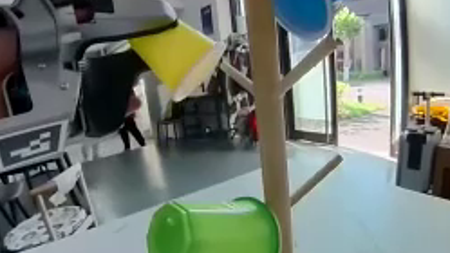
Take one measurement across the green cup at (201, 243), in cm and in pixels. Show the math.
Physical size ≈ 9.5 cm
Edges: (147, 243), (279, 243)
Size in the image = 279 − 147 = 132 px
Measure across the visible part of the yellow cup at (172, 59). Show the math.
Physical size ≈ 5.6 cm
Edges: (153, 73), (205, 36)
Size in the image = √((205 − 153)² + (73 − 36)²) = 64 px
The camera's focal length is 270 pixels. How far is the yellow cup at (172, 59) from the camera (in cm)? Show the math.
Distance from the camera = focal length × physical size / size in the image = 270 × 5.6 / 64 = 23.6 cm
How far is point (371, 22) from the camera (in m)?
2.693
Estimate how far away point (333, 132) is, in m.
3.365
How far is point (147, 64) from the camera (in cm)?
24.2
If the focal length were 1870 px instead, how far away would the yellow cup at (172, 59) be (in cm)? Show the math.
Distance from the camera = focal length × physical size / size in the image = 1870 × 5.6 / 64 = 163.6 cm
